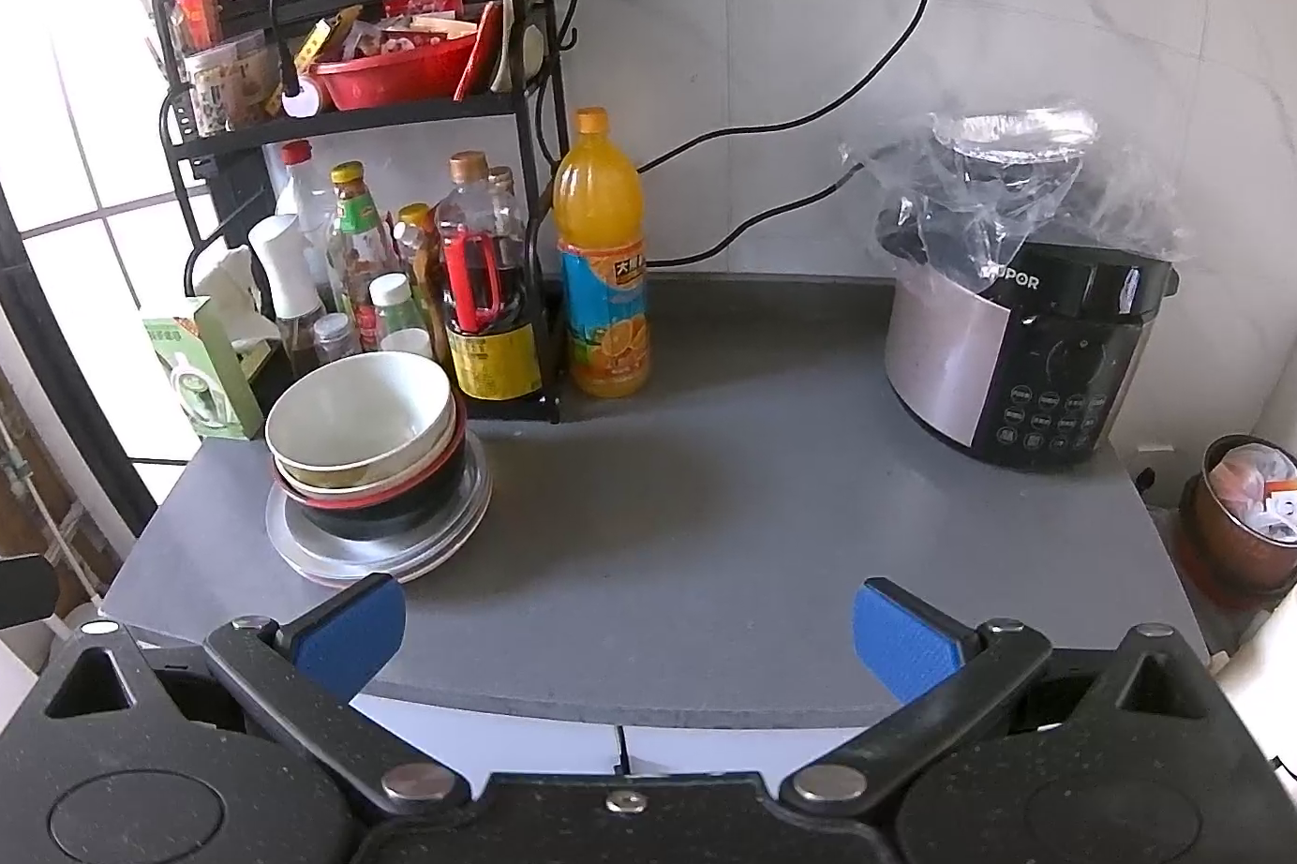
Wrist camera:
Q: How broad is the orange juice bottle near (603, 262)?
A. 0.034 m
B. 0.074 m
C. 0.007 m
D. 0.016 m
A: B
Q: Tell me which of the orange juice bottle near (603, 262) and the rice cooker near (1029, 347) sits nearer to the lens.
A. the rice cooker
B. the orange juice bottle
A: A
